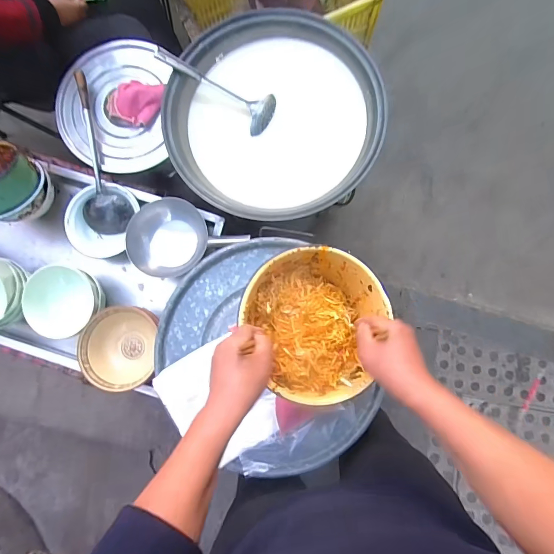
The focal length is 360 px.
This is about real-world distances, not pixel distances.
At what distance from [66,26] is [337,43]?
679 millimetres

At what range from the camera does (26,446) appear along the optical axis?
1249 millimetres

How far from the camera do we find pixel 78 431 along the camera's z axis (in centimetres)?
125.8

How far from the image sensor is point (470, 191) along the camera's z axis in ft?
4.566

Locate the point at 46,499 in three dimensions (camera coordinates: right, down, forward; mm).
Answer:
(-789, 761, 1221)

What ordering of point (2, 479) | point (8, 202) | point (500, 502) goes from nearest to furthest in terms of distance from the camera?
point (500, 502) → point (8, 202) → point (2, 479)

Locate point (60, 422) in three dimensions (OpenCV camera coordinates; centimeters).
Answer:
(-77.1, 51.8, 126.7)

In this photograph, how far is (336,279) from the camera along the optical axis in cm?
63.7

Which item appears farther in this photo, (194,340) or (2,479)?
(2,479)

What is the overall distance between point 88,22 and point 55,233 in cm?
56.2

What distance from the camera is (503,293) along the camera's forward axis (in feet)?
4.375

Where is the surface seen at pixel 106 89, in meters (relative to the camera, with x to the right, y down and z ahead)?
(-0.446, -0.491, 0.935)

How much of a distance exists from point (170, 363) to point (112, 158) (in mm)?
615

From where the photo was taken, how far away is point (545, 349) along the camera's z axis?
1297 millimetres

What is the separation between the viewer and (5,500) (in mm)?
1163

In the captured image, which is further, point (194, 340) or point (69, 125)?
point (69, 125)

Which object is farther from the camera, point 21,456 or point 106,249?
point 21,456

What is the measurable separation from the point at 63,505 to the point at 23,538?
128 mm

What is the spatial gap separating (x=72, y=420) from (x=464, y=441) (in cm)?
132.7

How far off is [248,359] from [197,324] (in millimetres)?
273

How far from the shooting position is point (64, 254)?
1.006m

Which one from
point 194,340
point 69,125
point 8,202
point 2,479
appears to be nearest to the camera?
point 194,340

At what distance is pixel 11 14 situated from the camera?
31.44 inches
